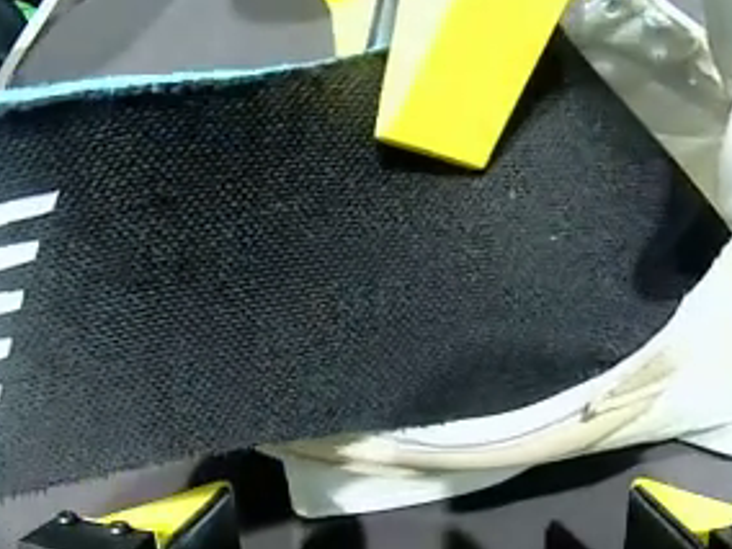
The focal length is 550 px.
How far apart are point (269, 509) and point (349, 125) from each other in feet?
0.467

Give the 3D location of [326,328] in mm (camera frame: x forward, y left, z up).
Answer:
(88, 7, -9)

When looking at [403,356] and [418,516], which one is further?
[418,516]

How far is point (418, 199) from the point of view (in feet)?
0.289

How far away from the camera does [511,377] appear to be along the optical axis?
4.26 inches

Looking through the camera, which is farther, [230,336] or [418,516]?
[418,516]

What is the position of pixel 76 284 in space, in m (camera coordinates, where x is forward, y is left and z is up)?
(0.069, 0.041, -0.001)

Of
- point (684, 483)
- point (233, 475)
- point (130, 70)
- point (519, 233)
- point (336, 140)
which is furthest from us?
point (130, 70)

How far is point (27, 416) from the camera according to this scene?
0.069 metres

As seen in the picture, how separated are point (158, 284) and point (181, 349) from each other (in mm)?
11

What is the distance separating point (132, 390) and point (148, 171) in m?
0.032

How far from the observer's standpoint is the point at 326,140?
78 millimetres

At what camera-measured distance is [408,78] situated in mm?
76

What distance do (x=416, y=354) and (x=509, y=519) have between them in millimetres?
96

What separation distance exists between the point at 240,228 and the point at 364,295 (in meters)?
0.024

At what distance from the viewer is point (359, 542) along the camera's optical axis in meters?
0.163

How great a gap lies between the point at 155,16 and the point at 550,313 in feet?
1.200

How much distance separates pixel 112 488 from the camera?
0.185m

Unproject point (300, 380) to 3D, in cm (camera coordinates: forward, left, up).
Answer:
(8.9, 1.1, -1.7)

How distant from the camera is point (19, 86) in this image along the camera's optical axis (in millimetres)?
350

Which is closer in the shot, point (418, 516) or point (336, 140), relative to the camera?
point (336, 140)

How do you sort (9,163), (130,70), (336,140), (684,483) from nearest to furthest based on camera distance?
(9,163), (336,140), (684,483), (130,70)

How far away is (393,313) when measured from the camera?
3.67 inches
